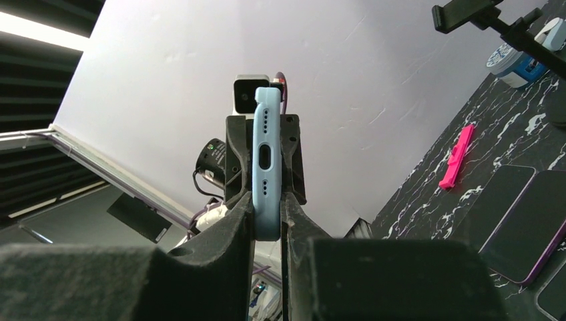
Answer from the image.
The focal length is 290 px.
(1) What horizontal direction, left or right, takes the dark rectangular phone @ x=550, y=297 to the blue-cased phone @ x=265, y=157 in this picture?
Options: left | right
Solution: left
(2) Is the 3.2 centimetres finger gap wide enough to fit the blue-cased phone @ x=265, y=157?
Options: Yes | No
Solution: Yes
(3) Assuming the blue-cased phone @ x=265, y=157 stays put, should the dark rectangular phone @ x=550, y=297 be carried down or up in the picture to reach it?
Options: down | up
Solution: up
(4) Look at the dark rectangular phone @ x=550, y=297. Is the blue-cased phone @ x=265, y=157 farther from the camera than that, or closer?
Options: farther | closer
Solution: closer
